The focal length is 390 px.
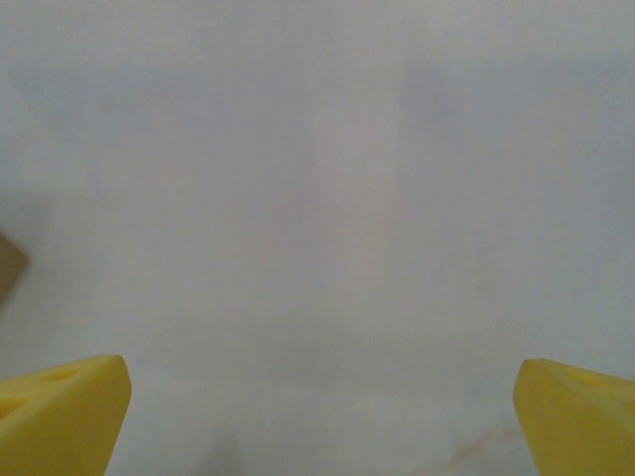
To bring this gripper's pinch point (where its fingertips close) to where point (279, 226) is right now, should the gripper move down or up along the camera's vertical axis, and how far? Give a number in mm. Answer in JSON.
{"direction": "up", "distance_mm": 39}

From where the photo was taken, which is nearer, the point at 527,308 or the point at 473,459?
the point at 473,459

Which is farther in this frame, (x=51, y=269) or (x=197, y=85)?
(x=197, y=85)

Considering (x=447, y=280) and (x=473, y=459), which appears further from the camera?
(x=447, y=280)

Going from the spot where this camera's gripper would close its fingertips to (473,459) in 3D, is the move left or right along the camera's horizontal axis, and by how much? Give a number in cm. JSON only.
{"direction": "right", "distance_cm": 4.6}

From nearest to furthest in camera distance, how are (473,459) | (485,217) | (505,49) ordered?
(473,459), (485,217), (505,49)

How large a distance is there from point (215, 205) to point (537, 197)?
14.6 centimetres

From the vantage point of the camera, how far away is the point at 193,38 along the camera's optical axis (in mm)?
284

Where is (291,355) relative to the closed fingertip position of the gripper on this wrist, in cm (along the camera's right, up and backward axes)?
(-1.0, -0.8, -4.5)

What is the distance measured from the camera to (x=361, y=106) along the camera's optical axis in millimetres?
219

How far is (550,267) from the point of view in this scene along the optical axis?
0.151m

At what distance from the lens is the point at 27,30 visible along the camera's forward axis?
31.7 cm

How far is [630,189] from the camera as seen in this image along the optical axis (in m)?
0.169

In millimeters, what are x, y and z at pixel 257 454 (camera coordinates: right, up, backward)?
(-18, -68, -121)

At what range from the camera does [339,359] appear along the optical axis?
0.137m

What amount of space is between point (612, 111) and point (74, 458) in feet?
0.851

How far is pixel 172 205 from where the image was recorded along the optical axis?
0.615ft

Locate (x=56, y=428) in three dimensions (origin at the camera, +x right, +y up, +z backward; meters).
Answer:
(-0.047, -0.035, -0.071)

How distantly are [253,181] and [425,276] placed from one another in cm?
9.3

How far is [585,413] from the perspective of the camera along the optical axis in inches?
2.79

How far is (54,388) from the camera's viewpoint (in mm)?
74

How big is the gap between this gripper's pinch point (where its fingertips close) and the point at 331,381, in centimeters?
4.2

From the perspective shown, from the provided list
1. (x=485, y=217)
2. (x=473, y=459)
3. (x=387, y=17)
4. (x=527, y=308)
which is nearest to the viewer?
(x=473, y=459)

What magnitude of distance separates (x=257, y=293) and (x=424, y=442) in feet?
0.258

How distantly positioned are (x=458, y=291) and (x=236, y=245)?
9.3 cm

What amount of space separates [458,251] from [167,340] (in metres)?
0.120

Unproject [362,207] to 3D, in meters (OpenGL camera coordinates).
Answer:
(0.021, 0.014, -0.176)
